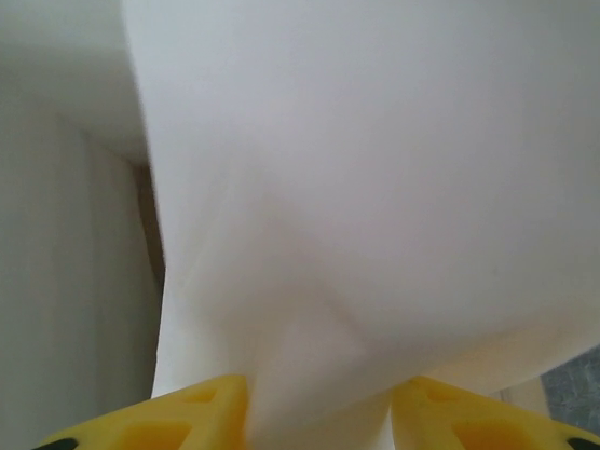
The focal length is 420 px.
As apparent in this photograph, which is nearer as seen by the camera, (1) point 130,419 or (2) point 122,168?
(1) point 130,419

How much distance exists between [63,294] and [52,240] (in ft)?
0.079

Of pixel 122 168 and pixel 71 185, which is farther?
pixel 122 168

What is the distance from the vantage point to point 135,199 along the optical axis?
0.945ft

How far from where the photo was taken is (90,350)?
20.4 centimetres

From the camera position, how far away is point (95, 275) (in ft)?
0.718

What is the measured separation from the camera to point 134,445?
0.230 feet

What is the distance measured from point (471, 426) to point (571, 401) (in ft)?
1.211

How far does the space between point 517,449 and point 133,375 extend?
229 millimetres

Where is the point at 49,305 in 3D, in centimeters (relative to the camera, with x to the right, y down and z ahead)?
(-10.3, 3.3, 17.6)

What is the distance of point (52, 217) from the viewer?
18.4 cm

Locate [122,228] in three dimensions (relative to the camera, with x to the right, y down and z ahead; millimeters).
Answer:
(-107, 2, 258)

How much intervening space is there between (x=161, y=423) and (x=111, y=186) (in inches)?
8.17

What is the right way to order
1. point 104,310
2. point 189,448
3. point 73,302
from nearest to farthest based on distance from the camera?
point 189,448, point 73,302, point 104,310

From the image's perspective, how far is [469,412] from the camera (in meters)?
0.070

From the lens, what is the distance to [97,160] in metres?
0.232

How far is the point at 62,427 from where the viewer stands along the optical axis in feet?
0.570

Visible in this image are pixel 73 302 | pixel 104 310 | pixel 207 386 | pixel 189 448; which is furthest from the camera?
pixel 104 310

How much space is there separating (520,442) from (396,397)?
29 mm

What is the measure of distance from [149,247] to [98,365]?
10.5 centimetres

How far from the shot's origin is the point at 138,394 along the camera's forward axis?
24.7 centimetres

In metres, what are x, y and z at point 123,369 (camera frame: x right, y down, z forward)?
(-0.097, 0.080, 0.234)

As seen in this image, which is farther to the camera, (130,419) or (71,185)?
(71,185)
